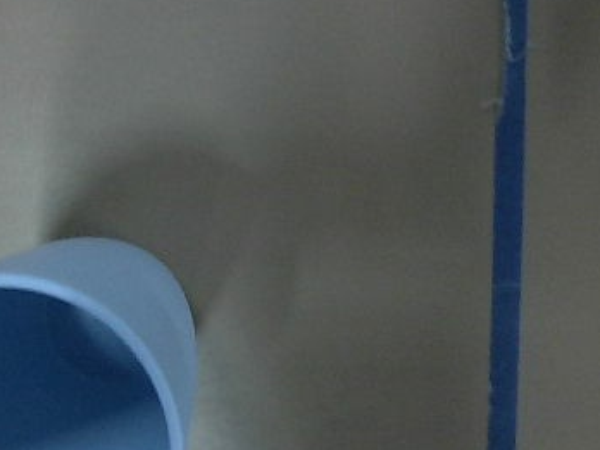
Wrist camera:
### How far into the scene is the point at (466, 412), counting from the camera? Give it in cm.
28.0 cm

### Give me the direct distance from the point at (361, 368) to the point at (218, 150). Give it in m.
0.089 m

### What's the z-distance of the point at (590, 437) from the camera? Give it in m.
0.281 m

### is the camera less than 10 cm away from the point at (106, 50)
Nope

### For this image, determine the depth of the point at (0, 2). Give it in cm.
25.5 cm

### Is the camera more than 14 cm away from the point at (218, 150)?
Yep

